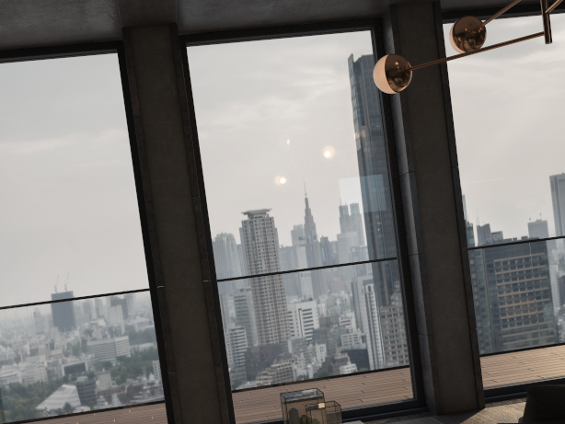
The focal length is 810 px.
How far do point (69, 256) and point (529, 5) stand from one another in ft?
13.1

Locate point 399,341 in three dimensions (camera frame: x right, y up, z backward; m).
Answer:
(0.91, -1.00, -6.20)

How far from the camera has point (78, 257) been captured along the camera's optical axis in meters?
5.93

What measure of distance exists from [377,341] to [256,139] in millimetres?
1787

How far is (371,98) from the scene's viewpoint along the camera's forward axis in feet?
20.8

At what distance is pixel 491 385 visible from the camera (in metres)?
6.27

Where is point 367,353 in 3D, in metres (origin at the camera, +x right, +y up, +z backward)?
(0.65, -1.08, -6.16)

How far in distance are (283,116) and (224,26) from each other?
77cm

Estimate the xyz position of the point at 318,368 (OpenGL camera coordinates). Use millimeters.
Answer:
(278, -1188, -6098)

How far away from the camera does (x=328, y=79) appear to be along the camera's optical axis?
6.30m

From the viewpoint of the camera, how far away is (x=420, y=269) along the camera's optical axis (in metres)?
5.96

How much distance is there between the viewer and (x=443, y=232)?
19.8 ft

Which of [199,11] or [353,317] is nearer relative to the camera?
[199,11]

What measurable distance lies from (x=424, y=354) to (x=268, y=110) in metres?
2.17

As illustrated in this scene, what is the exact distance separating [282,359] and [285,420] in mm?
2036

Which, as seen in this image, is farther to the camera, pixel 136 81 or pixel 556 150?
pixel 556 150

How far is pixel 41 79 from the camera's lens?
19.7ft

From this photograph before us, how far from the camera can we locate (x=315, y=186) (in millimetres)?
6215

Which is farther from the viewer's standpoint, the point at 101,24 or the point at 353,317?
the point at 353,317

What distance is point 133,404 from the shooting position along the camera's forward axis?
5.89m

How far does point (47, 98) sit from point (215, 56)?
1.26m
